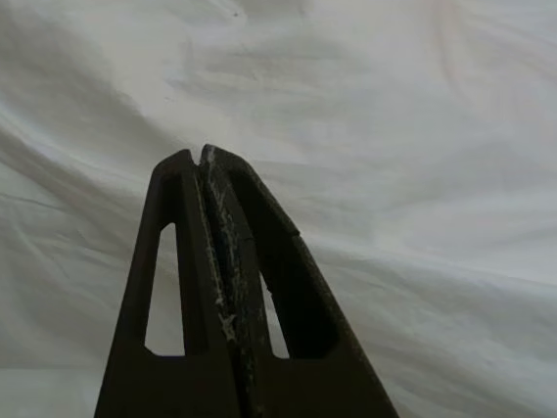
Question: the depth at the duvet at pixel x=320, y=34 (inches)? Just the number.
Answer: 13.2

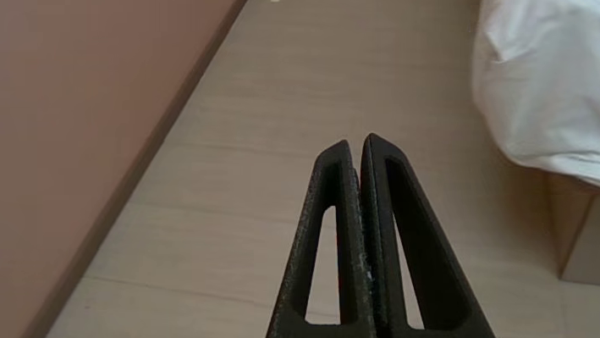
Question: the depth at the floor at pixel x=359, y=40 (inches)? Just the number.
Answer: 64.2

